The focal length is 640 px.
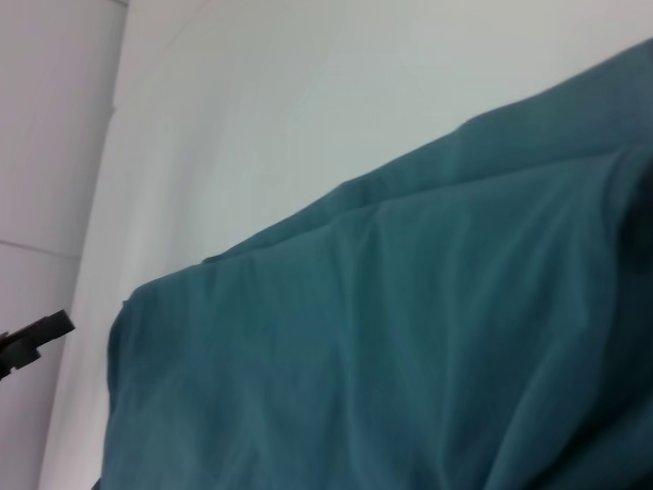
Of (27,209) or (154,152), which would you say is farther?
(27,209)

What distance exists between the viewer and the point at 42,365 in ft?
2.892

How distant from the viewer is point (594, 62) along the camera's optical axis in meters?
0.231

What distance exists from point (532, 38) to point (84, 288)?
714 mm

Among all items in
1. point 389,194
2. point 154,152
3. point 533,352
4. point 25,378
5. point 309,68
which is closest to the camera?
point 533,352

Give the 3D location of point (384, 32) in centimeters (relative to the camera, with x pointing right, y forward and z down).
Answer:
(3.1, 35.3, -11.6)

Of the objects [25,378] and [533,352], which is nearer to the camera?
[533,352]

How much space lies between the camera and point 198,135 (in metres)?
0.582

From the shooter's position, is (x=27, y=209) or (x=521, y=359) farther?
(x=27, y=209)

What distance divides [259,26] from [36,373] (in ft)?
1.996

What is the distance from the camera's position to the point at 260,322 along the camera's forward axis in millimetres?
382

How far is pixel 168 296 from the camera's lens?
516 mm

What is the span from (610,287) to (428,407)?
0.086 m

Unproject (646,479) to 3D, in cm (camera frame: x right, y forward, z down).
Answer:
(8.9, 18.1, 6.6)

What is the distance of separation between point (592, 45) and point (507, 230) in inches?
2.97

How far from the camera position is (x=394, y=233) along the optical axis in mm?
272

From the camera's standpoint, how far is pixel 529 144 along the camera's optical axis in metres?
0.240

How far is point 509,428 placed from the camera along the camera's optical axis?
20.9cm

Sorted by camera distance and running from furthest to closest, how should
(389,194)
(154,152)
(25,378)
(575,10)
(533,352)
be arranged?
(25,378) → (154,152) → (389,194) → (575,10) → (533,352)

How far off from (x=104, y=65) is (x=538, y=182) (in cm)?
88.9

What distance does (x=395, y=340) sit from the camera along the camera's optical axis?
10.47 inches

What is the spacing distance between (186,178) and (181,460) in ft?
0.864

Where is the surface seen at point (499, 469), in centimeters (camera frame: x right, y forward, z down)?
(5.6, 21.0, 7.3)
